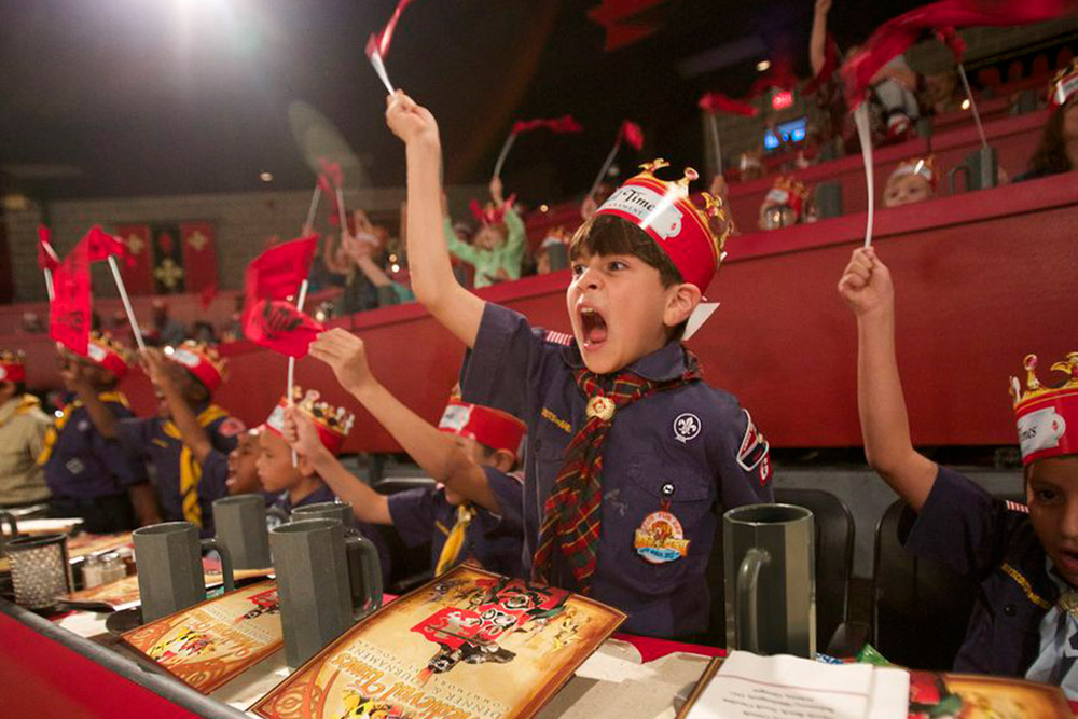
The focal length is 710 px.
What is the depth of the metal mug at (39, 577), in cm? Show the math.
Edge pixels: (38, 535), (38, 610)
Physical size ≈ 13.1 cm
Size in the image = 610 − 535 = 75 px
Distance from the camera = focal length × physical size / size in the image = 710 × 13.1 / 75 = 124.0 cm
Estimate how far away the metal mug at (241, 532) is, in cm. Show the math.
Edge pixels: (242, 494), (242, 570)
Physical size ≈ 14.4 cm
Size in the image = 570 − 494 = 76 px
Distance from the camera = focal length × physical size / size in the image = 710 × 14.4 / 76 = 134.5 cm
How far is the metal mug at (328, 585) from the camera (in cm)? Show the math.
Edge pixels: (296, 520), (296, 670)
Physical size ≈ 18.2 cm
Size in the image = 670 − 520 = 150 px
Distance from the camera = focal length × physical size / size in the image = 710 × 18.2 / 150 = 86.1 cm
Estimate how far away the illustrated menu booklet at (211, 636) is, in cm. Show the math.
Edge pixels: (125, 643), (276, 584)
Physical size ≈ 20.7 cm
Size in the image = √((276 − 125)² + (643 − 584)²) = 162 px
Distance from the camera = focal length × physical size / size in the image = 710 × 20.7 / 162 = 90.7 cm
